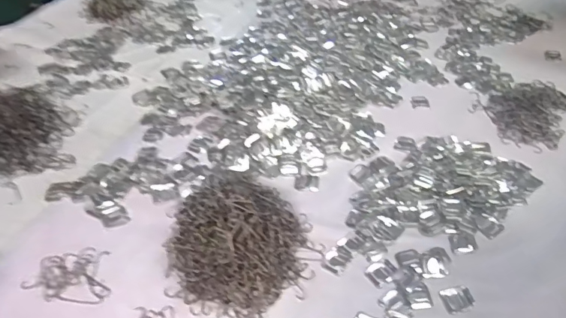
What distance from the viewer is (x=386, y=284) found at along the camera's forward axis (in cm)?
54.4

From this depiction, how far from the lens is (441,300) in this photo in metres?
0.524

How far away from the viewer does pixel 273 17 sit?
104.4 cm

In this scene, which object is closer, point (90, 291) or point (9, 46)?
point (90, 291)

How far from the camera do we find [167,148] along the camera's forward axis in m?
0.759

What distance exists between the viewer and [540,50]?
2.940 feet

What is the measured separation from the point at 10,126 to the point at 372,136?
0.579 m

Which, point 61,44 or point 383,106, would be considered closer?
point 383,106

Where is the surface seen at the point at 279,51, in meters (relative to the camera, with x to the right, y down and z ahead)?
(-0.002, -0.199, 0.864)

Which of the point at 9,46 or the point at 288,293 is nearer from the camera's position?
the point at 288,293

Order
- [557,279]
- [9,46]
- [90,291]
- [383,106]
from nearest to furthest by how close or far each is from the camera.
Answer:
[557,279], [90,291], [383,106], [9,46]

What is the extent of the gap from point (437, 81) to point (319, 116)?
0.261 meters

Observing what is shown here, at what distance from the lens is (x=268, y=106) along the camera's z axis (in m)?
0.764

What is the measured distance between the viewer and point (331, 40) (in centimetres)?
93.2

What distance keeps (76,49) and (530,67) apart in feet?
2.939

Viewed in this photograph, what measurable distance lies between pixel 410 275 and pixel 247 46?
0.615 metres

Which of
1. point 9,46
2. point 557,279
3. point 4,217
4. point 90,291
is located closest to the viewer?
point 557,279

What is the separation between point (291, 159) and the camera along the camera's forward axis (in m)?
0.710

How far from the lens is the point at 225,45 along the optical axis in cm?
98.1

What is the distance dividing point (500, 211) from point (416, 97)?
290 mm

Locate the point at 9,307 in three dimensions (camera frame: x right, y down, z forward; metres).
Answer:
(-0.308, 0.172, 0.574)

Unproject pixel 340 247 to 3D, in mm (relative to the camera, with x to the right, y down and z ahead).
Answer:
(77, 117, 591)

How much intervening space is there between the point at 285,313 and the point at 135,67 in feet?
1.981
